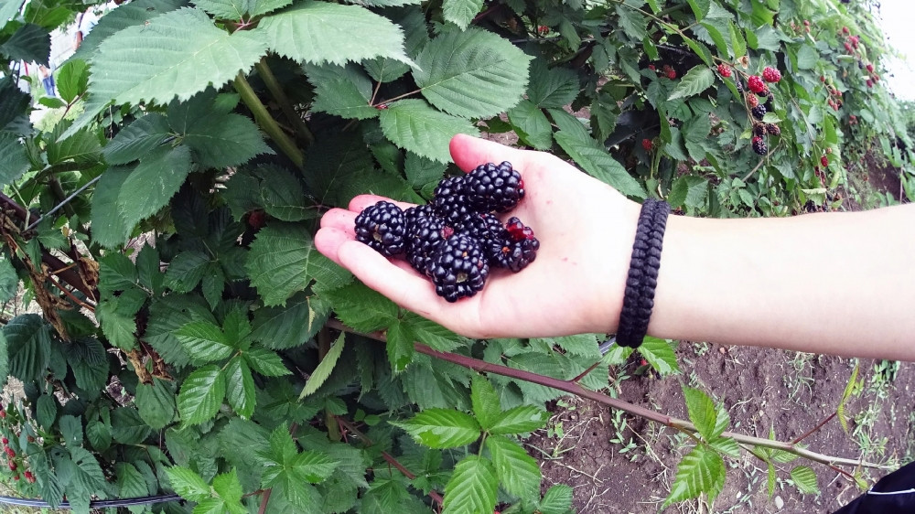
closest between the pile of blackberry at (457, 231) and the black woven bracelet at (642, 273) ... the black woven bracelet
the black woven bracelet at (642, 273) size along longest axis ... 6.2 cm
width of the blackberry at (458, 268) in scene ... 2.7 cm
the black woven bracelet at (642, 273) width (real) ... 1.2 cm
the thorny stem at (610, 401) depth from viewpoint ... 27.5 cm
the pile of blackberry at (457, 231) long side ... 8.6 cm
